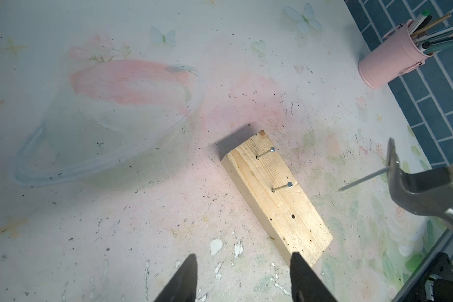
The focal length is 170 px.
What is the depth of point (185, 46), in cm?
31.8
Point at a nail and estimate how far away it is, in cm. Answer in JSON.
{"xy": [290, 184], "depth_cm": 26.1}
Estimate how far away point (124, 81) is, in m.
0.268
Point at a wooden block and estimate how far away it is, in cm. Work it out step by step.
Location: (284, 211)
Opposite edges: (241, 143), (317, 259)
Span in the image = √((317 - 241)² + (259 - 143)²) = 139 px
Actual span ≈ 19.8 cm
Distance = focal length · actual span / span in the image = 170 · 19.8 / 139 = 24.2 cm
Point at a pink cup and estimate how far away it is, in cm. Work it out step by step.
Location: (397, 56)
Opposite edges: (381, 43), (406, 72)
Span in the image = √((406 - 381)² + (72 - 43)²) = 38 px
Actual span ≈ 9.0 cm
Distance = focal length · actual span / span in the image = 170 · 9.0 / 38 = 40.3 cm
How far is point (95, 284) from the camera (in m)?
0.202
